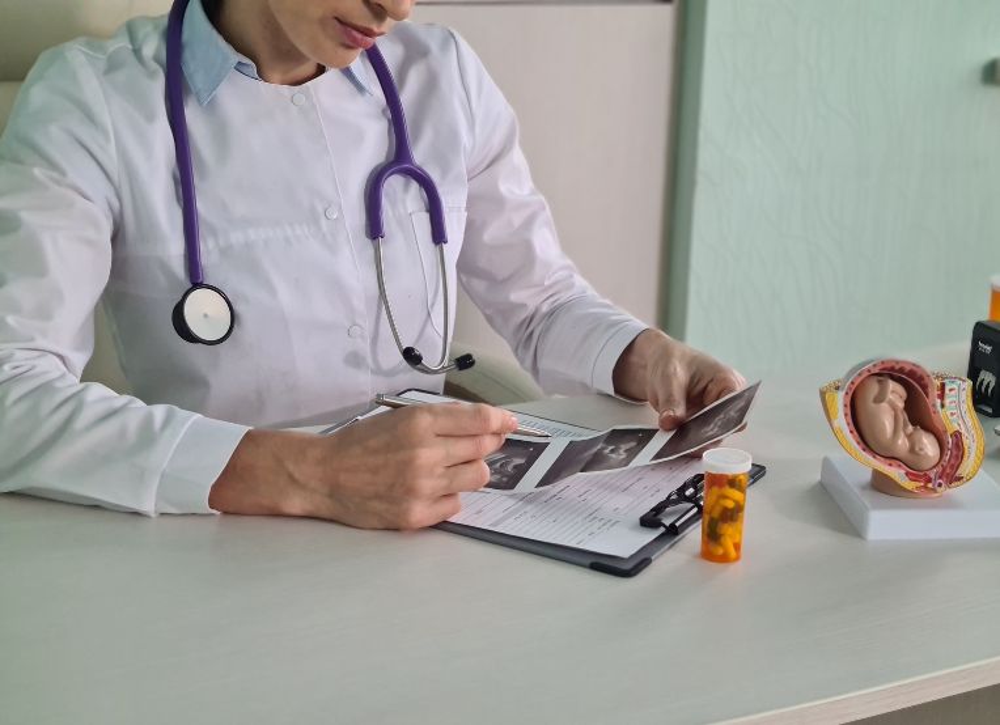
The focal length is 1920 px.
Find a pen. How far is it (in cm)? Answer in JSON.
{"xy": [409, 402], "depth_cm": 144.5}
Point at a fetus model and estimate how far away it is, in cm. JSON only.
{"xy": [906, 427], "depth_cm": 130.3}
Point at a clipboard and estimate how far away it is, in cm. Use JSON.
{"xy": [593, 556], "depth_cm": 122.6}
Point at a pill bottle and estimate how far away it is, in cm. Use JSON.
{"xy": [724, 503], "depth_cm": 122.7}
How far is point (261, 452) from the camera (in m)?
1.289
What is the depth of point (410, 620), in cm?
115.7
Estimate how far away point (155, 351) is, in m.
1.538
